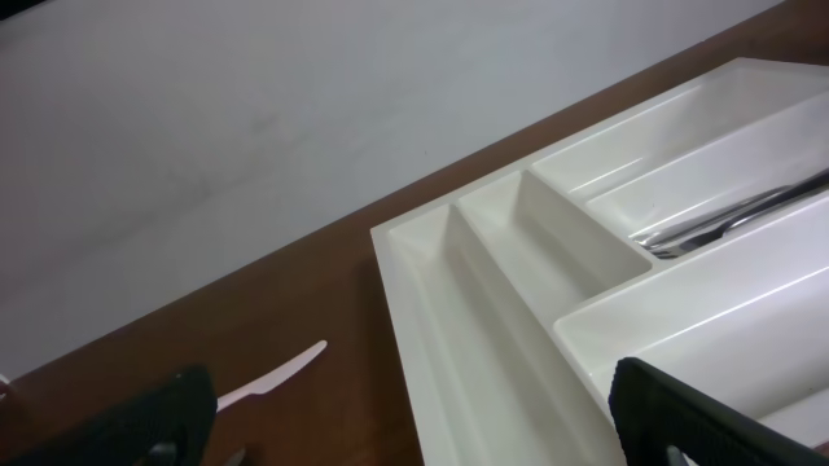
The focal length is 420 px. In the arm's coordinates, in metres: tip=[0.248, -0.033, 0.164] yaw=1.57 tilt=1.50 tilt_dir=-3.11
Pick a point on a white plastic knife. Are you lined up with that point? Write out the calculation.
White plastic knife: at (280, 374)
Where the gripper would land if it went straight down: below the picture
Gap right in the picture ≈ -0.203 m
Gap up in the picture ≈ 0.205 m
Picture right, in the arm's axes = (cos(yaw), sin(yaw)) = (cos(1.57), sin(1.57)) = (0.001, 1.000)
Picture up, in the arm's axes = (-sin(yaw), cos(yaw)) = (-1.000, 0.001)
Move = gap right × picture right + gap up × picture up = -0.203 × (0.001, 1.000) + 0.205 × (-1.000, 0.001) = (-0.205, -0.203) m
New position = tip + move = (0.248, -0.033) + (-0.205, -0.203) = (0.043, -0.236) m
Length of the move = √((-0.205)² + (-0.203)²) = 0.289 m
Lined up (within 0.02 m)? 0.289 ≥ 0.02, so no
